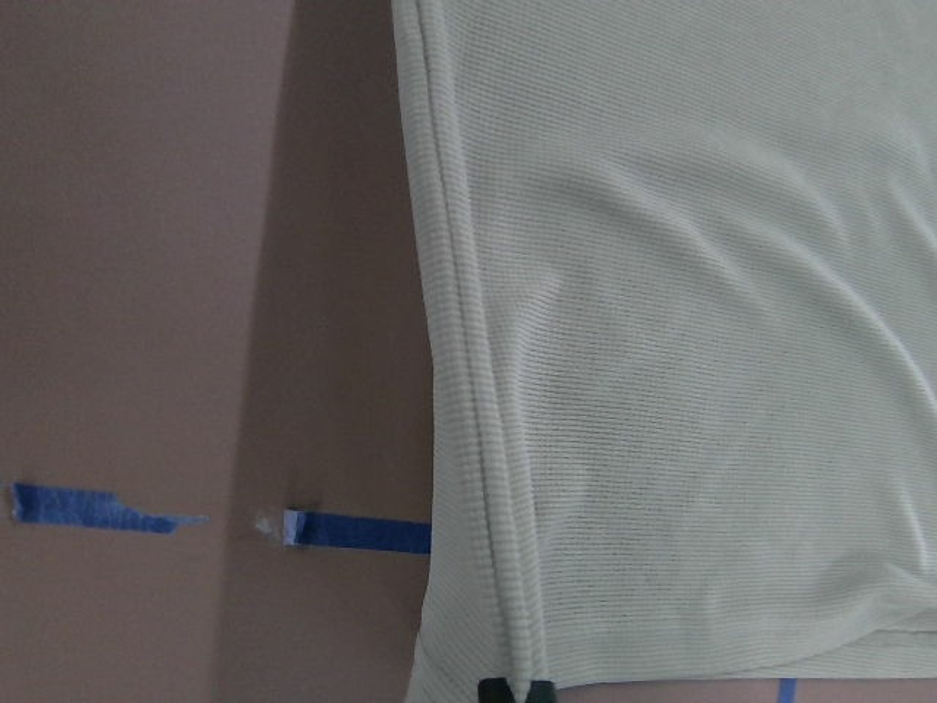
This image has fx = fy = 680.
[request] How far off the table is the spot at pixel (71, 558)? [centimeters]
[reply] 0.0 cm
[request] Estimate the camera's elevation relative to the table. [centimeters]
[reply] 21.2 cm
